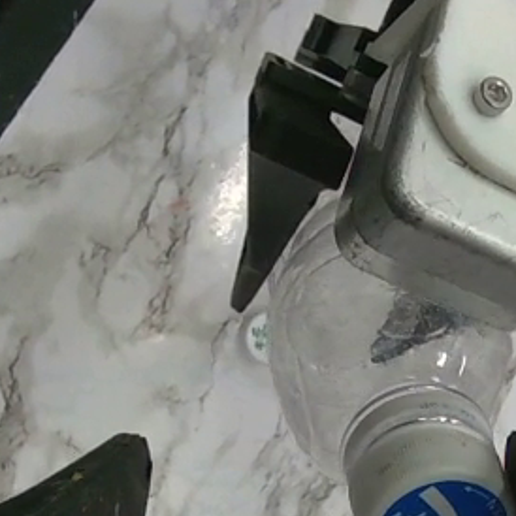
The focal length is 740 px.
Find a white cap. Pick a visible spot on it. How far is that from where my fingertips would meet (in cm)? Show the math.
Where the fingertips would meet: pixel (323, 452), depth ≈ 14.9 cm
White cap: pixel (434, 515), depth ≈ 13.1 cm
Ahead = object depth - fingertip depth = 13.1 - 14.9 = -1.8 cm
Right of the fingertips ≈ 2.0 cm
Down from the fingertips ≈ 0.9 cm
Distance = √(ahead² + right² + down²) = √((-1.8)² + 2.0² + 0.9²) = 2.8 cm
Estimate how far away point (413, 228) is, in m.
0.109
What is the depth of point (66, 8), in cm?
38.3
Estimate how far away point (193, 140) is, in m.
0.410
